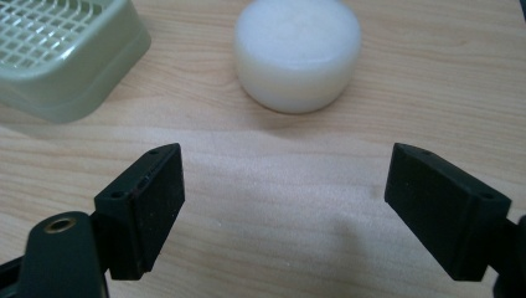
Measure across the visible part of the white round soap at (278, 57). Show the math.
Real span ≈ 5.9 cm
Edges: (235, 57), (356, 57)
Apparent span = 356 − 235 = 121 px
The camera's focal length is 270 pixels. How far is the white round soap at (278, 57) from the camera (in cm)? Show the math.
Depth = focal length × real span ÷ apparent span = 270 × 5.9 ÷ 121 = 13.2 cm
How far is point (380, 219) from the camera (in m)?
0.121
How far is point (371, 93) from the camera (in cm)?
15.7
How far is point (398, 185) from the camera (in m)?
0.090
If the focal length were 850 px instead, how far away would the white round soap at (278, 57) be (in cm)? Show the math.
Depth = focal length × real span ÷ apparent span = 850 × 5.9 ÷ 121 = 41.4 cm
